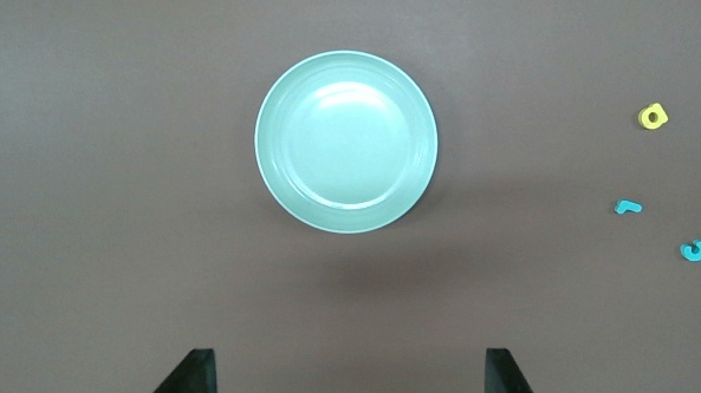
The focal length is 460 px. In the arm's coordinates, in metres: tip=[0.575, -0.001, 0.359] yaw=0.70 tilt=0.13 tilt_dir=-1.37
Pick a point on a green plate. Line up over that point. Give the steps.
Green plate: pixel (346, 132)
Going straight down, the gripper lands at: (390, 177)
Offset right in the image ≈ -0.048 m
Offset up in the image ≈ 0.051 m
Image right, in the arm's axes = (cos(yaw), sin(yaw)) = (cos(0.70), sin(0.70)) = (0.765, 0.644)
Image up, in the arm's axes = (-sin(yaw), cos(yaw)) = (-0.644, 0.765)
Move = offset right × image right + offset up × image up = -0.048 × (0.765, 0.644) + 0.051 × (-0.644, 0.765) = (-0.070, 0.008) m
Goal = tip + move = (0.575, -0.001) + (-0.070, 0.008) = (0.505, 0.007) m
Length of the move = √((-0.070)² + 0.008²) = 0.070 m
Lined up already (within 0.02 m)? 0.070 ≥ 0.02, so no
